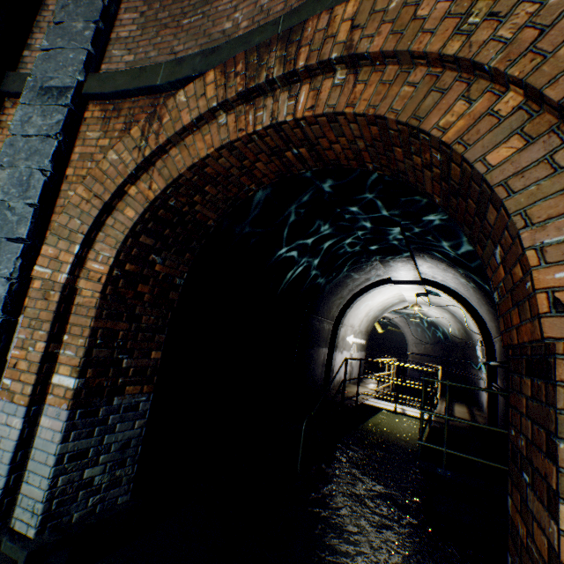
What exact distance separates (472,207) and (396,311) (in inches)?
596

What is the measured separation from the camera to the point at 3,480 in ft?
7.78

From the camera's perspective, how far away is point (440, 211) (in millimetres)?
4301

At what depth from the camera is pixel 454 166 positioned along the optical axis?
1.55 m

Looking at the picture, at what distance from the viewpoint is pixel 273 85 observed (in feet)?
7.47

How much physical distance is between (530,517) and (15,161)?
4.90 m

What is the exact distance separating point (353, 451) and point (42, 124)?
8.33 meters

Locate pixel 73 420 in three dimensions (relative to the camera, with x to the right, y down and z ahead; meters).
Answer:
(-1.91, 1.27, 2.58)

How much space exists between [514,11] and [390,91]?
2.00ft

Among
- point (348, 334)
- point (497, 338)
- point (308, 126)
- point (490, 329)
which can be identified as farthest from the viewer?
point (348, 334)

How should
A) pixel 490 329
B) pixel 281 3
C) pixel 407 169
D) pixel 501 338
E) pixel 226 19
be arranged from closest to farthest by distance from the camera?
pixel 501 338 → pixel 407 169 → pixel 281 3 → pixel 226 19 → pixel 490 329

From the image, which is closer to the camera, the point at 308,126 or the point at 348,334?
the point at 308,126

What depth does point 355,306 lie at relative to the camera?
34.1ft

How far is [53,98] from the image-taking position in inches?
123

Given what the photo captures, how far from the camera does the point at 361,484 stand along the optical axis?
17.6 feet

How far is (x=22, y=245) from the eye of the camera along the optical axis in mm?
2789

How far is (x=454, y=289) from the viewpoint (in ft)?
25.9

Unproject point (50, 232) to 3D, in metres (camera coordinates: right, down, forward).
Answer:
(-2.46, -0.53, 3.00)

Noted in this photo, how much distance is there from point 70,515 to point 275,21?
4723 millimetres

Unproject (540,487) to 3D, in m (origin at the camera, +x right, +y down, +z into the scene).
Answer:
(1.02, 0.81, 1.12)

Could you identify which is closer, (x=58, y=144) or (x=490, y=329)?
(x=58, y=144)

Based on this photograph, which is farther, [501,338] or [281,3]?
[281,3]

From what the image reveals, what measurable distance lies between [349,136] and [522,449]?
2.20m
